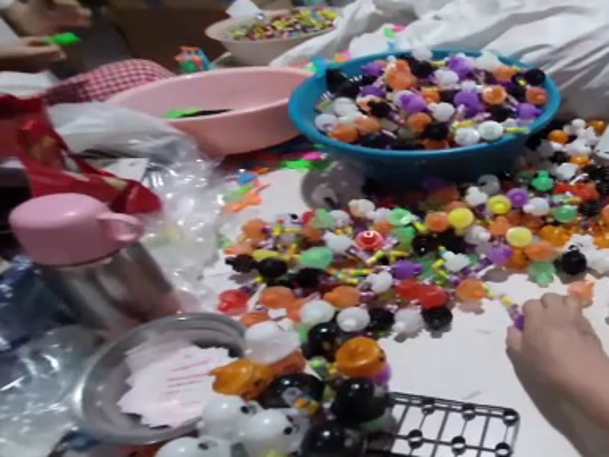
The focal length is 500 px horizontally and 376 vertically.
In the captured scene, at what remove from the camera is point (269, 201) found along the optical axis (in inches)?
32.79

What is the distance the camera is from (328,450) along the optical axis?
33.3cm

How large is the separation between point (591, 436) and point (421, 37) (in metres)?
0.894

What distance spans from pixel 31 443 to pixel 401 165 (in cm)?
50.9

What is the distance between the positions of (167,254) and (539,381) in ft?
1.453

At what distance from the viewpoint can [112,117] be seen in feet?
2.609

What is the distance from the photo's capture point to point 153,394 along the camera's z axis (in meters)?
0.515

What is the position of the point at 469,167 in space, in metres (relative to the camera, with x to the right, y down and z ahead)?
(0.219, -0.113, 0.666)

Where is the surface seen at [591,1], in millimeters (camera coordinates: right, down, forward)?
(455, -509, 725)

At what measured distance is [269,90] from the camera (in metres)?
1.088

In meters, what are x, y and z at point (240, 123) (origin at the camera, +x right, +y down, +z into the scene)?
(-0.091, -0.224, 0.899)

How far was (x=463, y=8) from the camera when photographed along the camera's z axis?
44.73 inches

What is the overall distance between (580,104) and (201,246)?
25.67 inches

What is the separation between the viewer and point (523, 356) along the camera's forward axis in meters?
0.423

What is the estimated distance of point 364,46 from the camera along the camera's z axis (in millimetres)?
1311

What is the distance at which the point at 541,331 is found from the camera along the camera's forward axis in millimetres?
417
